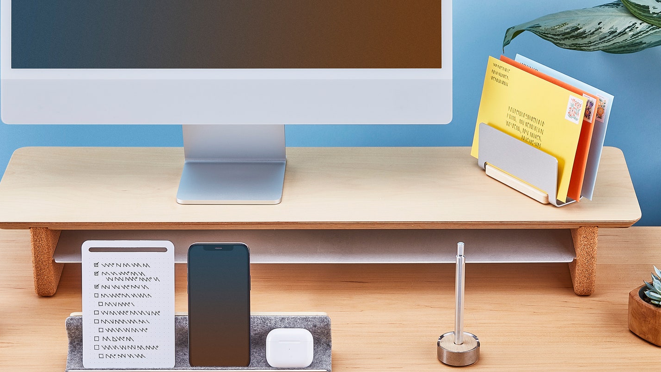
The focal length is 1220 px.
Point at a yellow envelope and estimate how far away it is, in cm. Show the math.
Location: (532, 114)
Edge pixels: (486, 72), (575, 155)
Size in the image = √((575 - 486)² + (155 - 72)²) = 122 px
Actual size ≈ 14.9 cm
Distance = focal length × actual size / size in the image = 1220 × 14.9 / 122 = 149.0 cm
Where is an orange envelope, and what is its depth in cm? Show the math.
Location: (583, 129)
Edge pixels: (545, 73), (579, 199)
Size in the image = √((579 - 545)² + (199 - 73)²) = 131 px
Actual size ≈ 15.7 cm
Distance = focal length × actual size / size in the image = 1220 × 15.7 / 131 = 146.2 cm
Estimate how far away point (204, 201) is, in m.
1.52
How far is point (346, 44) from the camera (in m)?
1.44
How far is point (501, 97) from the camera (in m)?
1.54
